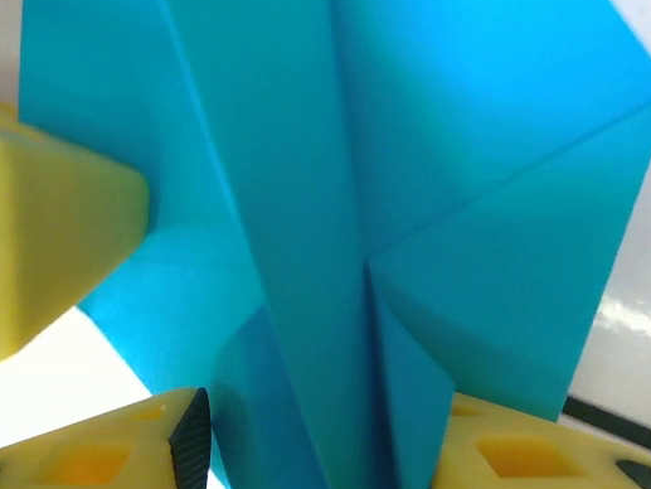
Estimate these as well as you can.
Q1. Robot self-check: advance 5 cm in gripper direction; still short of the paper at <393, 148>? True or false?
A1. False.

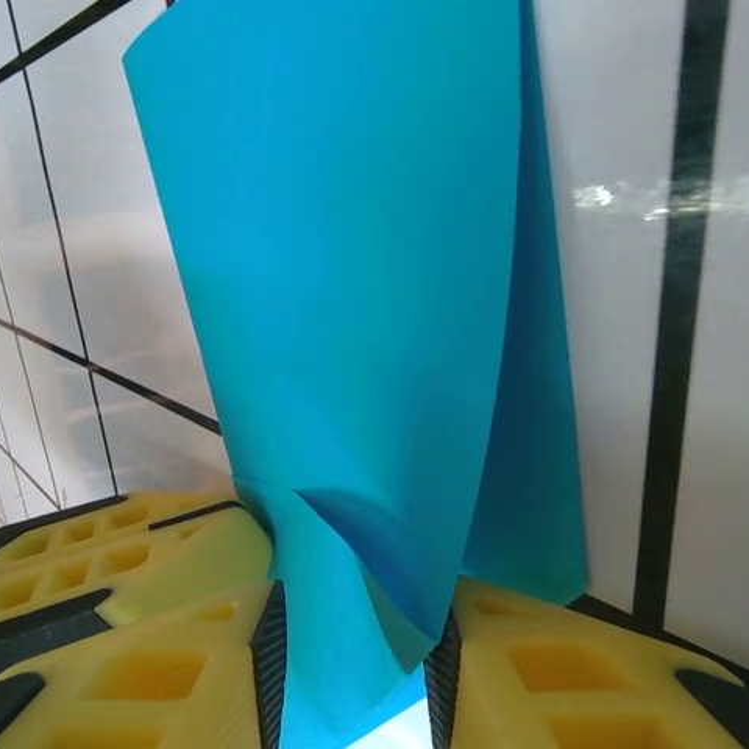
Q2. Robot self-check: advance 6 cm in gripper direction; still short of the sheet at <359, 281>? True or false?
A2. False.

